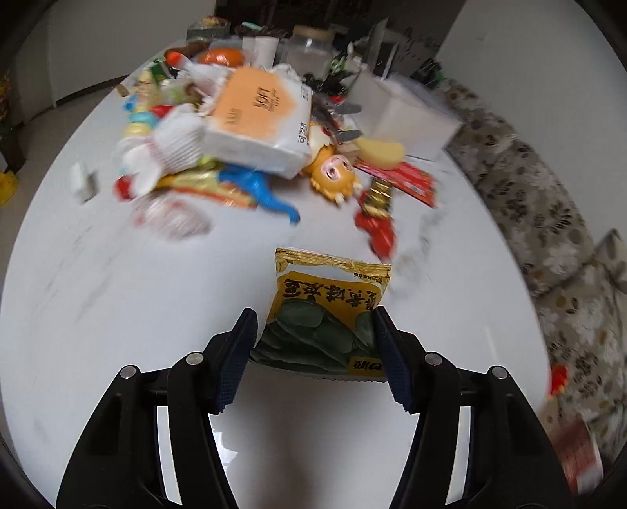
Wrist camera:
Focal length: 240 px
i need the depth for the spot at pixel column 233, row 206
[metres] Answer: ~0.246 metres
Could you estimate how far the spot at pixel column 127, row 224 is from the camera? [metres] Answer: ~0.199 metres
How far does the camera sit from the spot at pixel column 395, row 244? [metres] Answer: ~0.279 metres
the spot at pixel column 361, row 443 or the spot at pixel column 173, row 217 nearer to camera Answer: The spot at pixel column 361, row 443
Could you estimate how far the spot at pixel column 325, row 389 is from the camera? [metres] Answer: ~0.177 metres
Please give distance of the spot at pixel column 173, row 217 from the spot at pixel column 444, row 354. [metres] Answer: ~0.326 metres
